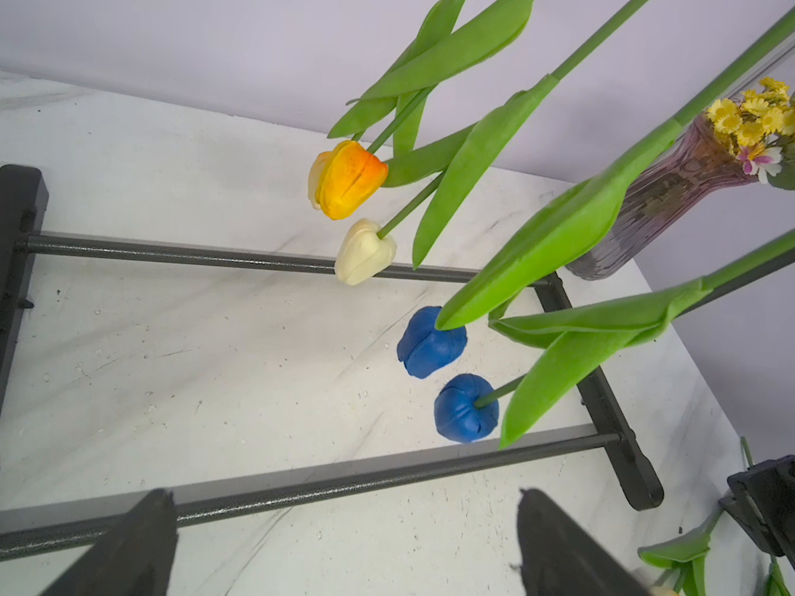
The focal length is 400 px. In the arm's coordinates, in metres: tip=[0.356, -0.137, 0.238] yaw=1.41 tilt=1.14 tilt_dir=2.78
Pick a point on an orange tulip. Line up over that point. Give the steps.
Orange tulip: pixel (349, 179)
Going straight down, the gripper lands at: (217, 565)
Error right in the image ~ 0.014 m
Error up in the image ~ 0.155 m
Image right, in the arm's axes = (cos(yaw), sin(yaw)) = (cos(1.41), sin(1.41)) = (0.160, 0.987)
Image up, in the arm's axes = (-sin(yaw), cos(yaw)) = (-0.987, 0.160)
Move = error right * image right + error up * image up = 0.014 * (0.160, 0.987) + 0.155 * (-0.987, 0.160) = (-0.151, 0.039) m
Target = tip + move = (0.356, -0.137) + (-0.151, 0.039) = (0.205, -0.098) m
Distance to move = sqrt((-0.151)**2 + 0.039**2) = 0.156 m
Already lined up (within 0.02 m)? 0.156 >= 0.02, so no
